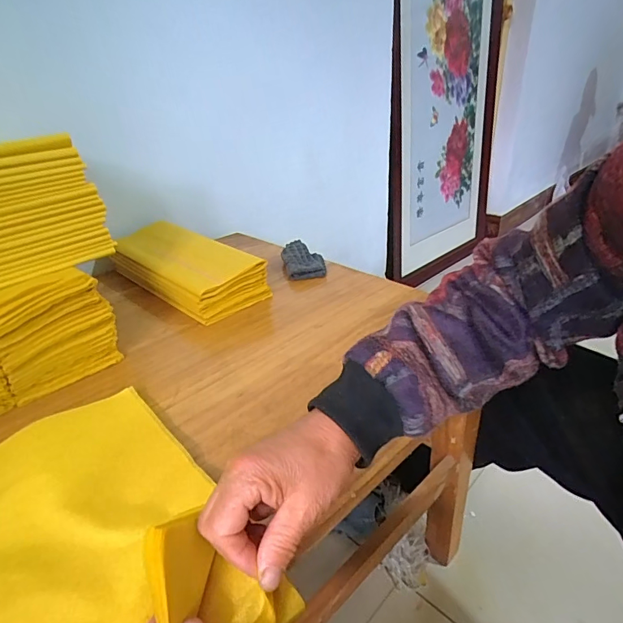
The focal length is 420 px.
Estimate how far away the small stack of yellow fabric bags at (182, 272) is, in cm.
70.3
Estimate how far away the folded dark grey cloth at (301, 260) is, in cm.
76.6
